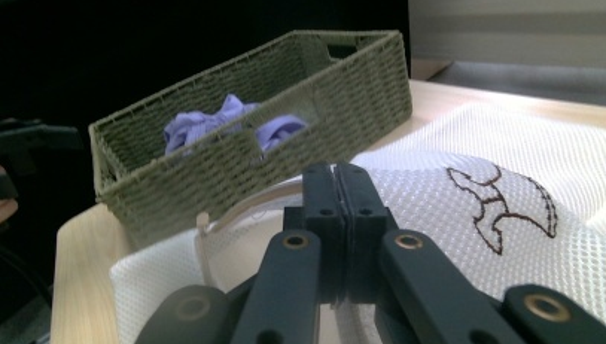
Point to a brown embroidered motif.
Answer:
[501,200]

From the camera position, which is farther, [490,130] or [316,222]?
[490,130]

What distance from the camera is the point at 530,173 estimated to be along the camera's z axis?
300 millimetres

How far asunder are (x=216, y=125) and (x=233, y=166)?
0.291 ft

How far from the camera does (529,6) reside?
1173 millimetres

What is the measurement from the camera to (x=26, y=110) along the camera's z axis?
846 mm

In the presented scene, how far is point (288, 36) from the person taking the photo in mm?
588

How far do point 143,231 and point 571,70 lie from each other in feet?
5.254

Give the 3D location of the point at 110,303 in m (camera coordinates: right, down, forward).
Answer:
(-0.201, 0.137, 0.338)

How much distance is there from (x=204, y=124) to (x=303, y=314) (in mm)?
369

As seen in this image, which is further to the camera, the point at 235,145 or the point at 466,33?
the point at 466,33

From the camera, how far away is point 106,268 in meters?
0.386

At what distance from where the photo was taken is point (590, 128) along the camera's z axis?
1.045 feet

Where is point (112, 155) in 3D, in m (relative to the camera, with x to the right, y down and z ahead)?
(-0.274, -0.024, 0.463)

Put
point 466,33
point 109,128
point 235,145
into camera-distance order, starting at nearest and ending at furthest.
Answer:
point 235,145
point 109,128
point 466,33

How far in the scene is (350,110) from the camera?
0.393 m

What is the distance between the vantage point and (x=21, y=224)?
95.8 cm

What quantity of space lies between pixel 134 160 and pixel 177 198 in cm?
25.1
